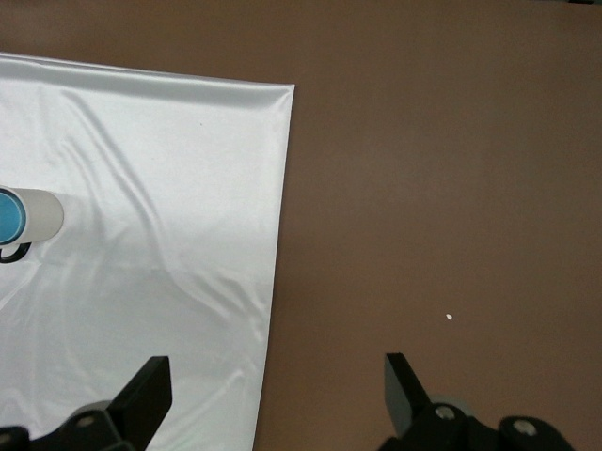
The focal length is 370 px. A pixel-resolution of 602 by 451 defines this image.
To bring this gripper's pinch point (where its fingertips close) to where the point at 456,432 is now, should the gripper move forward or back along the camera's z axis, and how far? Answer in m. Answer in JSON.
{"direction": "back", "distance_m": 0.069}

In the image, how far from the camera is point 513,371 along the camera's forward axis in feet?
2.012

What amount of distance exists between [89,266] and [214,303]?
227 mm

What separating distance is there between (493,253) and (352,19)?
1.466ft

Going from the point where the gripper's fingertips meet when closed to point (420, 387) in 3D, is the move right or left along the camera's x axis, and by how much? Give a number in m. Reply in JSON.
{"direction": "right", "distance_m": 0.050}

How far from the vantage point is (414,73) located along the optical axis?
585 mm

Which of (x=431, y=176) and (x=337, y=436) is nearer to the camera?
(x=431, y=176)

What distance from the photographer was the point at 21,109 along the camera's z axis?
1.999 feet

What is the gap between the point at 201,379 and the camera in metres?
0.633

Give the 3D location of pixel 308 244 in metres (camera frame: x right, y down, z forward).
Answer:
(0.009, 0.030, 0.611)

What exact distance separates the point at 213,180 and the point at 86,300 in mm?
309

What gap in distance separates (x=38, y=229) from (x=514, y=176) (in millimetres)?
769

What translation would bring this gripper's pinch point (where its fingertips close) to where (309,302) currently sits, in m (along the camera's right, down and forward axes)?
(0.022, 0.068, 0.454)

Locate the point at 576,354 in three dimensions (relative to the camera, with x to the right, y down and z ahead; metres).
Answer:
(0.459, 0.215, 0.607)

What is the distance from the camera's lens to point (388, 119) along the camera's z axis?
59.2cm

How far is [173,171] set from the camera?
609 millimetres

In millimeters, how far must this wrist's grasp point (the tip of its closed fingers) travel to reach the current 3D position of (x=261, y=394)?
527

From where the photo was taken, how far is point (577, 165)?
1.918 feet

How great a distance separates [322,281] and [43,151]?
522 millimetres

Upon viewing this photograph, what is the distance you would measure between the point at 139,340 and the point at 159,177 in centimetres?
28.7

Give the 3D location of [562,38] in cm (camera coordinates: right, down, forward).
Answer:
(41.2, -29.9, 57.2)

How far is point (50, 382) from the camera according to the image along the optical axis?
2.109ft

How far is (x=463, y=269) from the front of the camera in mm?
604
